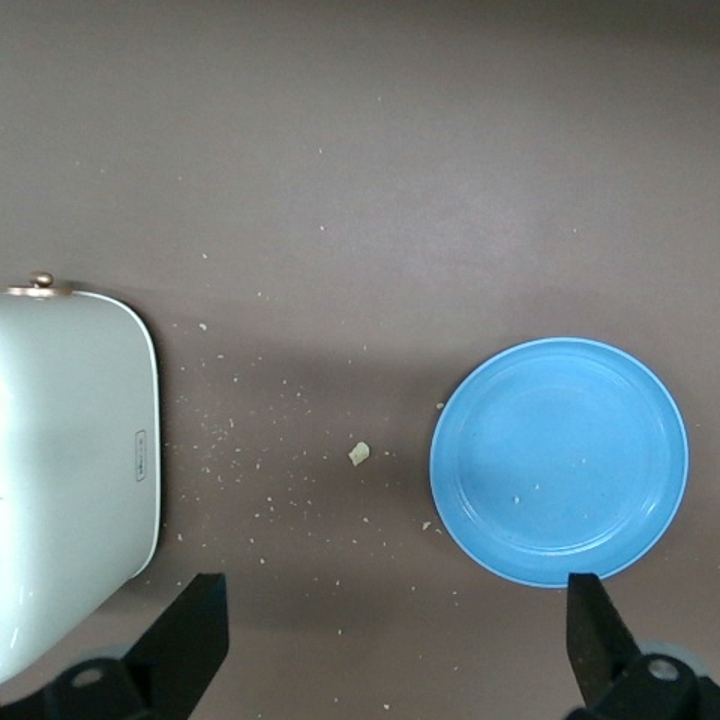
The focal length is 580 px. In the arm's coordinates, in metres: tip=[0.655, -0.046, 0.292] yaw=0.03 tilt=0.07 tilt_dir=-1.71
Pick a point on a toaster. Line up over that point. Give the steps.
Toaster: at (56, 411)
Going straight down, the gripper lands at: (427, 386)
Error right in the image ≈ -0.208 m
Error up in the image ≈ 0.014 m (measured in the arm's xy plane; from this camera angle, the point appears below the landing spot)
Image right, in the arm's axes = (cos(yaw), sin(yaw)) = (cos(0.03), sin(0.03)) = (1.000, 0.030)
Image up, in the arm's axes = (-sin(yaw), cos(yaw)) = (-0.030, 1.000)
Move = error right × image right + error up × image up = -0.208 × (1.000, 0.030) + 0.014 × (-0.030, 1.000) = (-0.208, 0.008) m
Target = tip + move = (0.655, -0.046) + (-0.208, 0.008) = (0.447, -0.038) m
Length of the move = √((-0.208)² + 0.008²) = 0.208 m
Lined up already (within 0.02 m)? 0.208 ≥ 0.02, so no
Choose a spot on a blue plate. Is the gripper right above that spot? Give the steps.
Blue plate: at (558, 449)
Going straight down, the gripper lands at: (427, 386)
Error right in the image ≈ 0.104 m
Error up in the image ≈ -0.050 m
Image right, in the arm's axes = (cos(yaw), sin(yaw)) = (cos(0.03), sin(0.03)) = (1.000, 0.030)
Image up, in the arm's axes = (-sin(yaw), cos(yaw)) = (-0.030, 1.000)
Move = error right × image right + error up × image up = 0.104 × (1.000, 0.030) + (-0.050) × (-0.030, 1.000) = (0.105, -0.047) m
Target = tip + move = (0.655, -0.046) + (0.105, -0.047) = (0.760, -0.093) m
Length of the move = √(0.105² + (-0.047)²) = 0.115 m
Lined up (within 0.02 m)? 0.115 ≥ 0.02, so no
